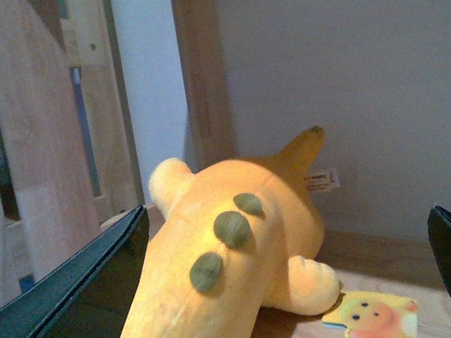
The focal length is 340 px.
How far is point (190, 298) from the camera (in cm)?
20.7
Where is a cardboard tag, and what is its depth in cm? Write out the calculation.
Location: (375, 317)
Edge pixels: (323, 315), (417, 322)
Apparent size = sqrt((417 - 323)^2 + (322 - 315)^2) = 94 px
True size ≈ 7.5 cm
Distance = focal length * true size / apparent size = 340 * 7.5 / 94 = 27.1 cm
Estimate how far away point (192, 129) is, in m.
0.552
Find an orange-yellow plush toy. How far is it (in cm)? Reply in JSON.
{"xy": [232, 250], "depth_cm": 22.8}
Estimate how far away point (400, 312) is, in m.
0.286
